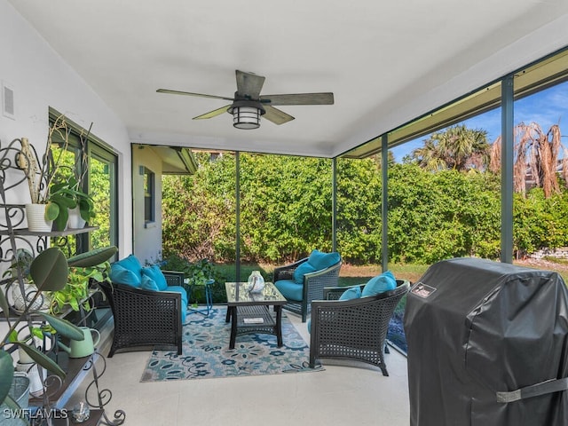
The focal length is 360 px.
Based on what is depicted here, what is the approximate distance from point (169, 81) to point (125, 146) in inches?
83.2

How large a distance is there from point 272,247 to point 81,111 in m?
3.65

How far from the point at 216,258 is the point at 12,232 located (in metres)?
4.03

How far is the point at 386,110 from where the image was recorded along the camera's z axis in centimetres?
392

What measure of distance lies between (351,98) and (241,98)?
4.16 ft

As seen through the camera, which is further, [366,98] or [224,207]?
[224,207]

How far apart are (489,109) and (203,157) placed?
3.94 metres

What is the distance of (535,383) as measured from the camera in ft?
3.40

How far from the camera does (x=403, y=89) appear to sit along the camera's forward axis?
3.23 m

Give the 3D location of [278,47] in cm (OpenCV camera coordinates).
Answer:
(-4, -110, 242)

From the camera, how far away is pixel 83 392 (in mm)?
2824

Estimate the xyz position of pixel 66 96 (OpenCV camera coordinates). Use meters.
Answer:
(-1.65, -0.88, 2.75)

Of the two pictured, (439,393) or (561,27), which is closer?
(439,393)

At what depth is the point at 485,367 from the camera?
103 cm

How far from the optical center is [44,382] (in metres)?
1.80

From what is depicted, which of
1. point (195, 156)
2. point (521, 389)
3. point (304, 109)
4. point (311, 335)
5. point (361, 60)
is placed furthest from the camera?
point (195, 156)

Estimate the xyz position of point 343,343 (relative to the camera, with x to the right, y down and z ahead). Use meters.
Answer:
(0.54, 1.17, 3.27)

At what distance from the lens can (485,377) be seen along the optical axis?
40.8 inches

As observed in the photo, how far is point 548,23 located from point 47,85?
3123 mm

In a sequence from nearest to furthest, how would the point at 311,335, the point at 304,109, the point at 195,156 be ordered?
the point at 311,335 < the point at 304,109 < the point at 195,156

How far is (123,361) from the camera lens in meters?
3.41

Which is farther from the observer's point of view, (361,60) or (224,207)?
(224,207)

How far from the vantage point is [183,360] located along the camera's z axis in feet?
11.3
